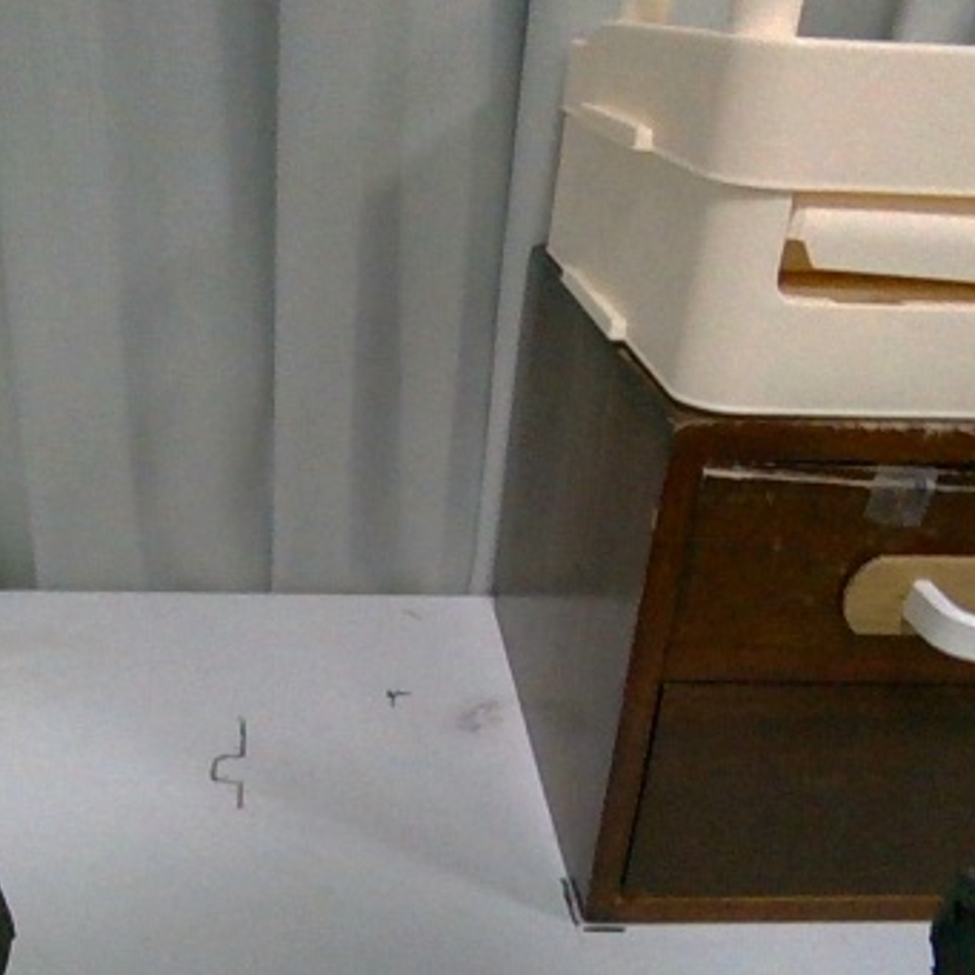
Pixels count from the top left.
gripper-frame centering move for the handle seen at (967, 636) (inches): right by 7.4 and down by 4.3
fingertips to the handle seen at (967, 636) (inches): 12.6
